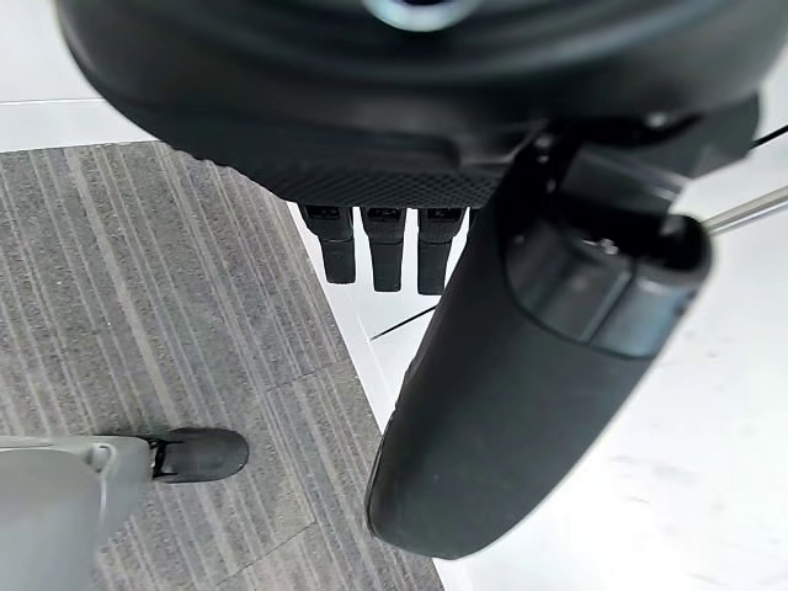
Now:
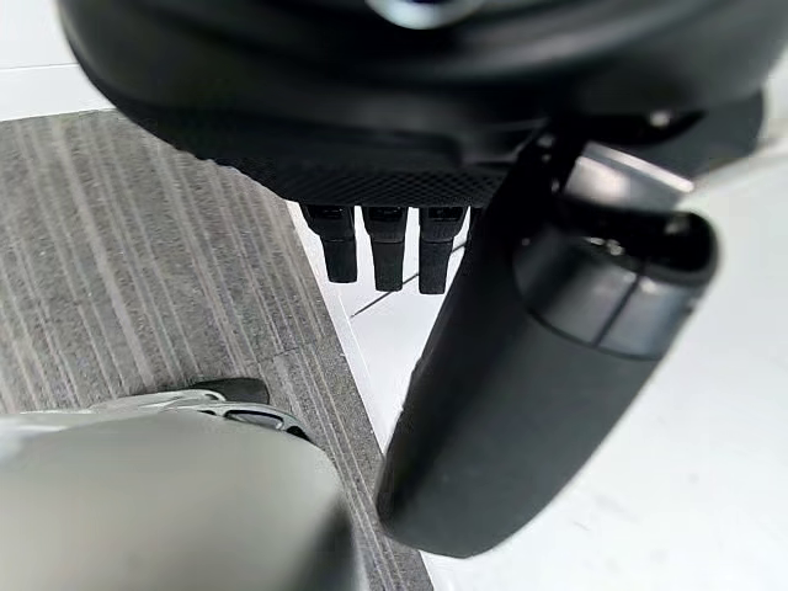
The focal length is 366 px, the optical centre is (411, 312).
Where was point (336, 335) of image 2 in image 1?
[350, 358]
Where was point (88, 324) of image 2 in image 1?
[106, 353]
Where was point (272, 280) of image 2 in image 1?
[288, 306]
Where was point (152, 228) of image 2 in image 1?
[171, 257]
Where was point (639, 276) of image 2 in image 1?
on the gripper
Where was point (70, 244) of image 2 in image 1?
[89, 273]
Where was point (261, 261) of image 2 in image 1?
[278, 288]
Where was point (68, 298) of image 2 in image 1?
[86, 328]
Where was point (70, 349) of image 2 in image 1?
[88, 379]
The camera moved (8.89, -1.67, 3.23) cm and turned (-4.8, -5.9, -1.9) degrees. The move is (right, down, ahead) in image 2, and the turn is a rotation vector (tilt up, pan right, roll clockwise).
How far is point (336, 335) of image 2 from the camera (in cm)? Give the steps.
Match in image 1: (350, 358)
Lens distortion: small
Corrected for the turn = (350, 358) rotated by (4.8, 5.9, 1.9) degrees = (388, 325)
Shift in x = 388 - 336 = 52 px
Pixels from centre = 388 - 411 = -23 px
Depth = (focal length × move right - pixels from centre × move ahead) / shift = (366 × 8.89 - (-23) × 3.23) / 52 = (3253.74 - (-74.29)) / 52 = 3328.03 / 52 = 64.0 cm
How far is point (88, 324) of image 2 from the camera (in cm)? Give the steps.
Match in image 1: (106, 353)
Lens distortion: small
Corrected for the turn = (106, 353) rotated by (4.8, 5.9, 1.9) degrees = (166, 312)
Shift in x = 166 - 88 = 78 px
Pixels from centre = 166 - 411 = -245 px
Depth = (focal length × move right - pixels from centre × move ahead) / shift = (366 × 8.89 - (-245) × 3.23) / 78 = (3253.74 - (-791.35)) / 78 = 4045.09 / 78 = 51.9 cm
